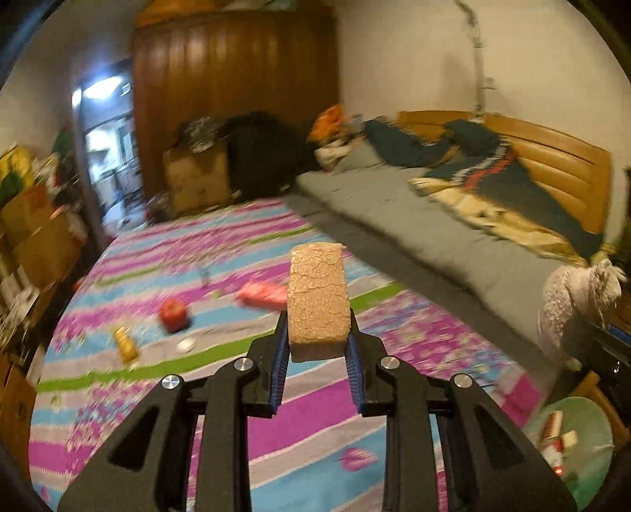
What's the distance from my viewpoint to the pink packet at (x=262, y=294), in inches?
Maybe 21.5 in.
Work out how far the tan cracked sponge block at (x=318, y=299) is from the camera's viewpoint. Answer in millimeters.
I'd estimate 107 mm.
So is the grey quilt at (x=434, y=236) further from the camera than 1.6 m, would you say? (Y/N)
N
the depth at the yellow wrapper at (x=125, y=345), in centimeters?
The depth is 37.1 cm.
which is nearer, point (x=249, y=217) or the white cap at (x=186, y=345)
The white cap at (x=186, y=345) is nearer.
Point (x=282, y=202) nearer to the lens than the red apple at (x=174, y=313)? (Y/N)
N
